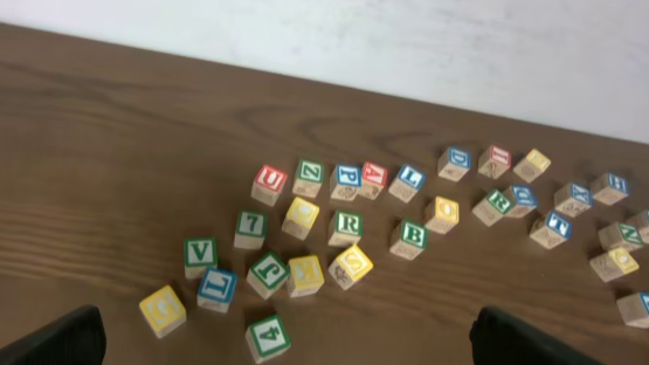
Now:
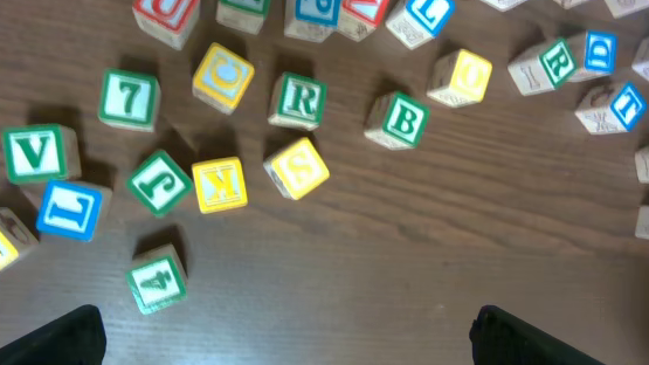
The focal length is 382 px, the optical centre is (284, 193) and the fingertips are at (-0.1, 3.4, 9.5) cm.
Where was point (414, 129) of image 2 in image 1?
[420, 239]
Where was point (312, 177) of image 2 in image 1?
[363, 266]
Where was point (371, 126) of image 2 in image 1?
[392, 244]
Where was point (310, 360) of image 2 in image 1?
out of view
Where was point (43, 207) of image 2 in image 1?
[201, 283]
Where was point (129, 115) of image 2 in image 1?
[252, 232]
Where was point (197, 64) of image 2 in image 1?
[282, 214]
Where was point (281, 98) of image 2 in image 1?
[336, 224]
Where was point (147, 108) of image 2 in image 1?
[262, 228]
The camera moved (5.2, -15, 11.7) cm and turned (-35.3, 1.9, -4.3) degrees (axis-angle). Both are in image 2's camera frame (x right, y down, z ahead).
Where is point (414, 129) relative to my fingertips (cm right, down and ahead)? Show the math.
Match in image 1: (420, 239)
Lens distortion: small
Without the rotation = (420, 239) rotated by (35.3, -1.9, 4.3) degrees = (426, -1)
Disparity in y = -1 - 129 = -130 px
Pixels from centre = -1 - 193 = -194 px
Depth = (focal length * move down - pixels from centre * move ahead) / disparity = (382 * (-15) - (-194) * 11.7) / (-130) = (-5730 - (-2269.8)) / (-130) = -3460.2 / (-130) = 26.6 cm
Right of the camera = (x - centre x) * depth / focal length = (414 - 284) * 26.6 / 382 = 9.1 cm
Down from the camera = (y - centre y) * depth / focal length = (129 - 193) * 26.6 / 382 = -4.5 cm
From the fingertips = (right, down, depth) - fingertips = (9.1, -4.5, 26.6) - (-0.1, 3.4, 9.5) = (9.2, -7.9, 17.1) cm
Would the fingertips close on that exact spot? no
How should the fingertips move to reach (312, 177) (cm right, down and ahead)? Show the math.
Match in image 1: (363, 266)
Lens distortion: small
Without the rotation = (363, 266) rotated by (35.3, -1.9, 4.3) degrees = (358, 26)
Disparity in y = 26 - 177 = -151 px
Pixels from centre = 26 - 193 = -167 px
Depth = (focal length * move down - pixels from centre * move ahead) / disparity = (382 * (-15) - (-167) * 11.7) / (-151) = (-5730 - (-1953.9)) / (-151) = -3776.1 / (-151) = 25.0 cm
Right of the camera = (x - centre x) * depth / focal length = (312 - 284) * 25.0 / 382 = 1.8 cm
Down from the camera = (y - centre y) * depth / focal length = (177 - 193) * 25.0 / 382 = -1.0 cm
From the fingertips = (right, down, depth) - fingertips = (1.8, -1.0, 25.0) - (-0.1, 3.4, 9.5) = (1.9, -4.4, 15.5) cm
Would the fingertips close on that exact spot? no
